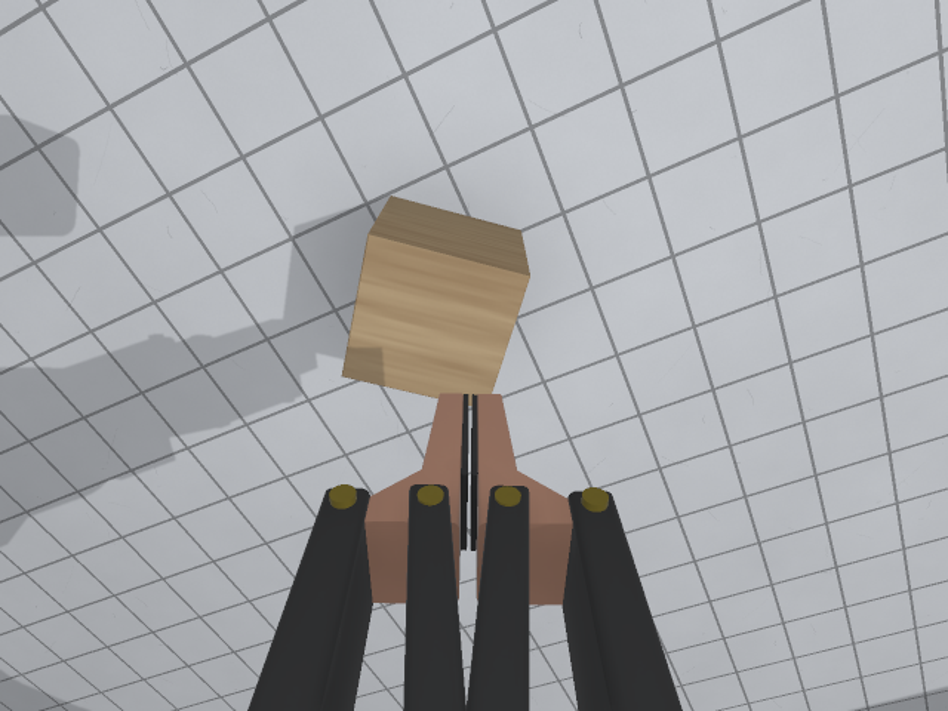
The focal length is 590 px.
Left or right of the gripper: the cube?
left

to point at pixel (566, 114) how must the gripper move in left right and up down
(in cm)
3.2 centimeters to the right; 5.9 centimeters up

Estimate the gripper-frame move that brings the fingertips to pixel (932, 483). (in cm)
20.8 centimeters to the right; 9.6 centimeters down; 9.3 centimeters forward

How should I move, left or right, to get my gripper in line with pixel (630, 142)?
right

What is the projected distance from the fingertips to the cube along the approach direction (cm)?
4.8 centimeters

